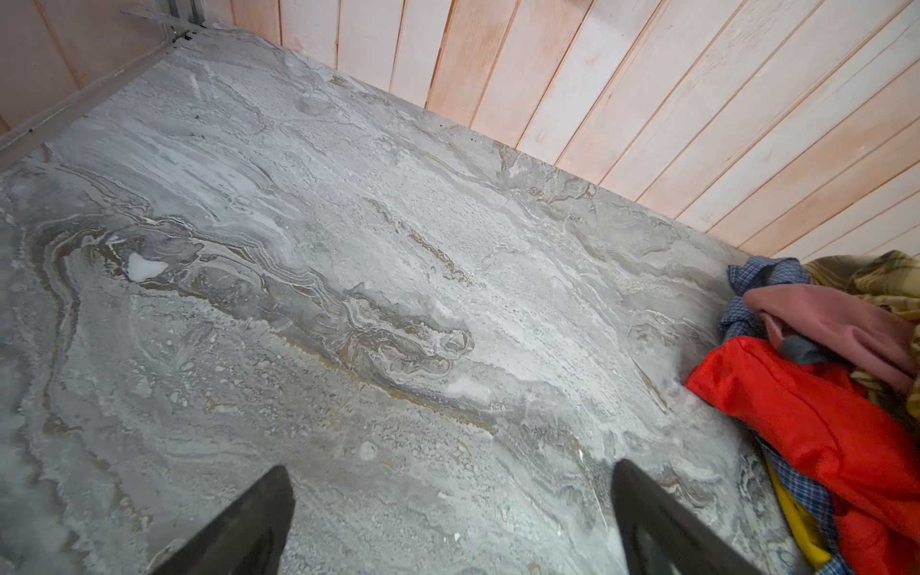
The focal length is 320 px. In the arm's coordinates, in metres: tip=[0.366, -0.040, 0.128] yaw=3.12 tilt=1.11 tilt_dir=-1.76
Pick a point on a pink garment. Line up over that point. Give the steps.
Pink garment: at (819, 310)
Going straight down, the gripper lands at: (383, 510)
Gap right in the picture: about 0.352 m
Gap up in the picture: about 0.138 m
Picture right, in the arm's axes = (cos(yaw), sin(yaw)) = (cos(3.12), sin(3.12)) = (-1.000, 0.022)
Picture up, in the arm's axes = (-sin(yaw), cos(yaw)) = (-0.022, -1.000)
Move = gap right * picture right + gap up * picture up = 0.352 * (-1.000, 0.022) + 0.138 * (-0.022, -1.000) = (-0.355, -0.130) m
Target = tip + move = (0.366, -0.040) + (-0.355, -0.130) = (0.011, -0.170) m
Distance to move = sqrt((-0.355)^2 + (-0.130)^2) = 0.378 m
Already lined up (within 0.02 m)? 0.378 >= 0.02, so no
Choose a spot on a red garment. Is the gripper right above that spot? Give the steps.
Red garment: at (829, 432)
Going straight down, the gripper lands at: (383, 510)
Gap right in the picture: about 0.331 m
Gap up in the picture: about 0.048 m
Picture right, in the arm's axes = (cos(yaw), sin(yaw)) = (cos(3.12), sin(3.12)) = (-1.000, 0.022)
Picture up, in the arm's axes = (-sin(yaw), cos(yaw)) = (-0.022, -1.000)
Move = gap right * picture right + gap up * picture up = 0.331 * (-1.000, 0.022) + 0.048 * (-0.022, -1.000) = (-0.332, -0.041) m
Target = tip + move = (0.366, -0.040) + (-0.332, -0.041) = (0.034, -0.081) m
Distance to move = sqrt((-0.332)^2 + (-0.041)^2) = 0.335 m
Lined up (within 0.02 m)? 0.335 >= 0.02, so no
